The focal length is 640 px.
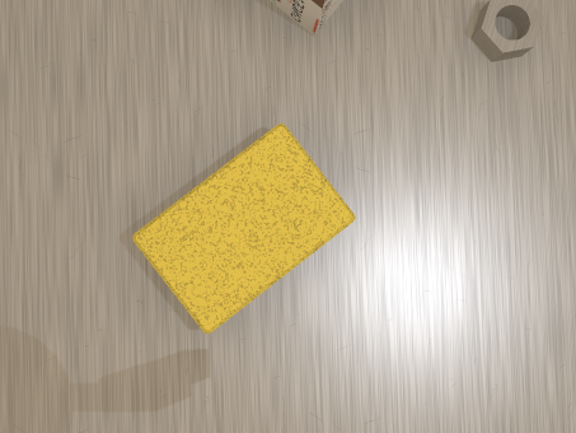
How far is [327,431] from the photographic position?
0.366 meters

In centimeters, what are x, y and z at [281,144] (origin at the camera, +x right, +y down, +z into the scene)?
(-0.3, -3.9, 35.1)

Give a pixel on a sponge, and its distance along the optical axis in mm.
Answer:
(243,228), 345 mm

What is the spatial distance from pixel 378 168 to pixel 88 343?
0.196m

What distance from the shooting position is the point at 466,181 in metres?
0.384

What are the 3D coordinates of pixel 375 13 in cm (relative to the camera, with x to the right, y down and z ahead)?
(5.2, -12.0, 38.8)

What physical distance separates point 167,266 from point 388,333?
0.438 feet

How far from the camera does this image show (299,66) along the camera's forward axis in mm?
382

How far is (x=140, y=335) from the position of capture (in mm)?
363

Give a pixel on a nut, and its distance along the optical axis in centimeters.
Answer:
(518,17), 38.6 centimeters

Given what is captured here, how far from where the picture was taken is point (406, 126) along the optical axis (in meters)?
0.384

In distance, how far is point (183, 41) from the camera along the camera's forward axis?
1.243 ft

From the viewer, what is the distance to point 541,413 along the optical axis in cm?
37.6

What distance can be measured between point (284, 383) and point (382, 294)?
0.252ft

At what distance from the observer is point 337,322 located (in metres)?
0.372
